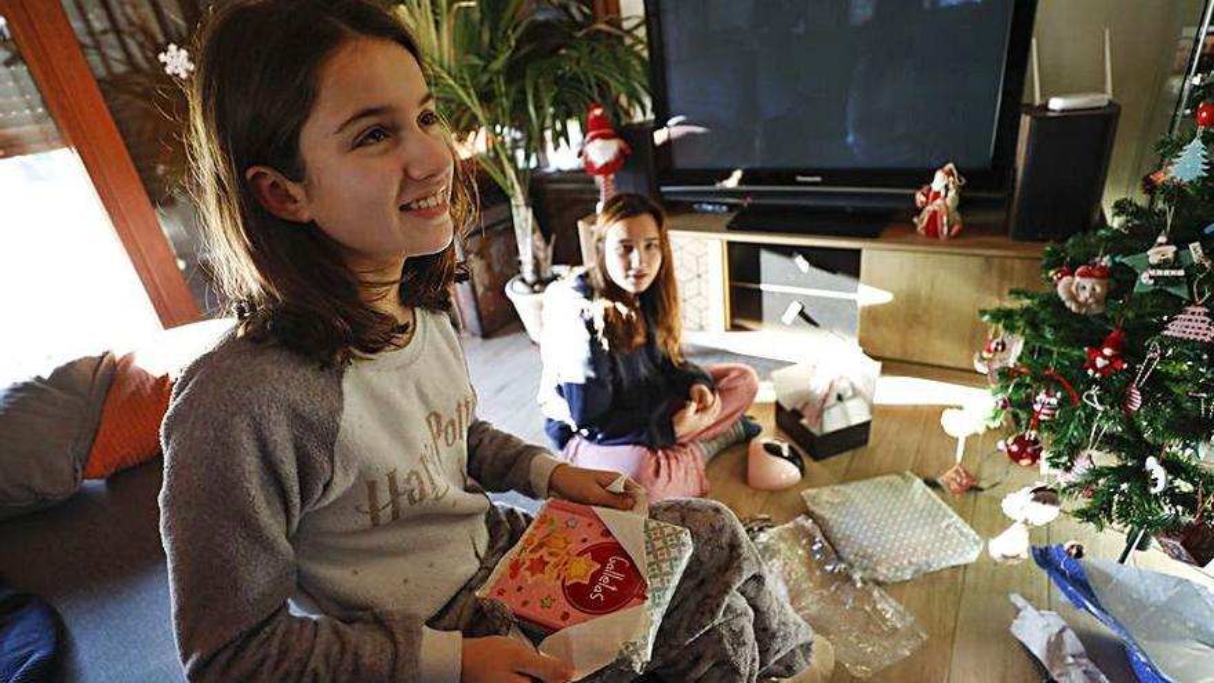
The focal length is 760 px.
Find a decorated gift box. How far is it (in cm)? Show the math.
Location: (567, 570)
Edge pixels: (490, 582), (640, 567)
Size in pixels = sqrt((640 - 490)**2 + (582 - 567)**2) = 151 px
Real size ~ 19.8 cm
Distance = focal length * real size / size in pixels = 760 * 19.8 / 151 = 99.7 cm
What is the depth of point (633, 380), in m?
1.811
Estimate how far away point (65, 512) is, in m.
1.477
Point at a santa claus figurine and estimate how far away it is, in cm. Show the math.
Location: (603, 152)
Edge pixels: (596, 104), (602, 209)
Size in pixels = sqrt((602 - 596)**2 + (209 - 104)**2) = 105 px
Real size ~ 32.0 cm
Distance = focal length * real size / size in pixels = 760 * 32.0 / 105 = 231.6 cm
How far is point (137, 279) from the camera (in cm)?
237.1
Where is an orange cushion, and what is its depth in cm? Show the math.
Location: (128, 420)
Edge pixels: (104, 478), (148, 371)
Size in pixels = sqrt((148 - 104)**2 + (478 - 371)**2) = 116 px
Real size ~ 23.9 cm
Distance = focal length * real size / size in pixels = 760 * 23.9 / 116 = 156.6 cm
